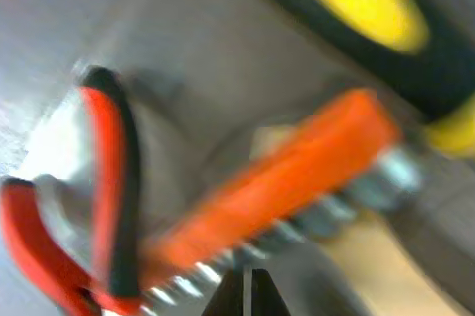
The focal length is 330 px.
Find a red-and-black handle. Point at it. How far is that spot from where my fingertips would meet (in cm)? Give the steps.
Where the fingertips would meet: at (245, 285), depth ≈ 9.5 cm
Red-and-black handle: at (119, 172), depth ≈ 10.3 cm
Forward = object depth - fingertip depth = 10.3 - 9.5 = 0.8 cm
Right of the fingertips ≈ -4.0 cm
Down from the fingertips ≈ -3.3 cm
Total distance = √(forward² + right² + down²) = √(0.8² + (-4.0)² + (-3.3)²) = 5.2 cm
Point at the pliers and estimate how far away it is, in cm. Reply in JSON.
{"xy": [70, 282], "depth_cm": 11.2}
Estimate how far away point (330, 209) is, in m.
0.084
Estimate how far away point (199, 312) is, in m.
0.131
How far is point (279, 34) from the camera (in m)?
0.107
